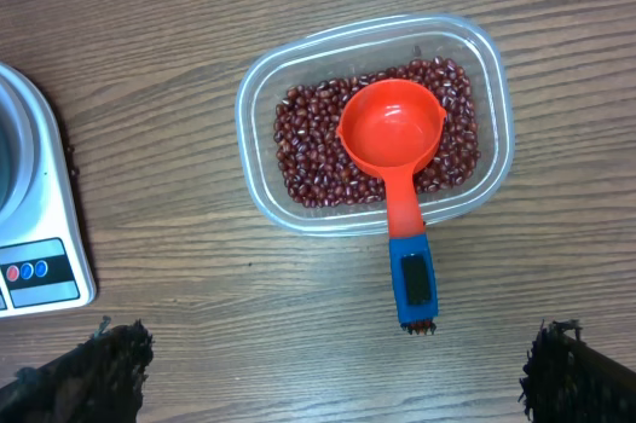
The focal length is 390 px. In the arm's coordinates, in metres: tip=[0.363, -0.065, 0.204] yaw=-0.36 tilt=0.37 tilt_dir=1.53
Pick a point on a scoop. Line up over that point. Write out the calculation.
Scoop: at (392, 119)
Going straight down, the gripper lands at: (377, 228)
Error right in the picture ≈ 0.011 m
Error up in the picture ≈ 0.079 m
Picture right, in the arm's axes = (cos(yaw), sin(yaw)) = (cos(-0.36), sin(-0.36)) = (0.936, -0.352)
Picture up, in the arm's axes = (-sin(yaw), cos(yaw)) = (0.352, 0.936)
Move = error right · picture right + error up · picture up = 0.011 · (0.936, -0.352) + 0.079 · (0.352, 0.936) = (0.038, 0.070) m
Goal = tip + move = (0.363, -0.065) + (0.038, 0.070) = (0.401, 0.005) m
Length of the move = √(0.038² + 0.070²) = 0.080 m
Lined up already (within 0.02 m)? 0.080 ≥ 0.02, so no
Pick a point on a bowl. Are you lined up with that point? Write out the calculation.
Bowl: at (363, 47)
Going straight down, the gripper lands at: (377, 228)
Error right in the picture ≈ -0.007 m
Error up in the picture ≈ 0.117 m
Picture right, in the arm's axes = (cos(yaw), sin(yaw)) = (cos(-0.36), sin(-0.36)) = (0.936, -0.352)
Picture up, in the arm's axes = (-sin(yaw), cos(yaw)) = (0.352, 0.936)
Move = error right · picture right + error up · picture up = -0.007 · (0.936, -0.352) + 0.117 · (0.352, 0.936) = (0.035, 0.112) m
Goal = tip + move = (0.363, -0.065) + (0.035, 0.112) = (0.398, 0.047) m
Length of the move = √(0.035² + 0.112²) = 0.117 m
Lined up (within 0.02 m)? 0.117 ≥ 0.02, so no
